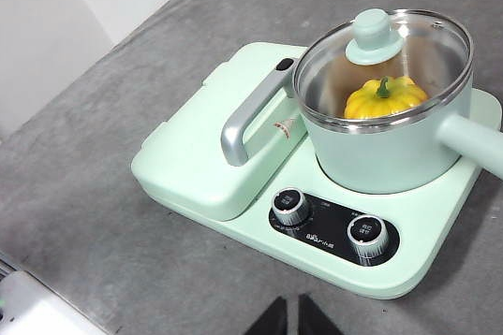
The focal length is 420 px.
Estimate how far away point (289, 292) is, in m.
0.427
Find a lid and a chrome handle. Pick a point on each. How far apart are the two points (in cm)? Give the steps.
Lid: at (434, 55), depth: about 36.8 cm
Chrome handle: at (279, 79), depth: about 44.3 cm
Gap across the image: about 13.6 cm
Depth gap = 44.3 - 36.8 = 7.5 cm
Straight-line distance = sqrt(gap across the image^2 + depth gap^2) = sqrt(13.6^2 + 7.5^2) = 15.5 cm
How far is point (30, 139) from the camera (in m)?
0.783
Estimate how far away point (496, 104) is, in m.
0.427
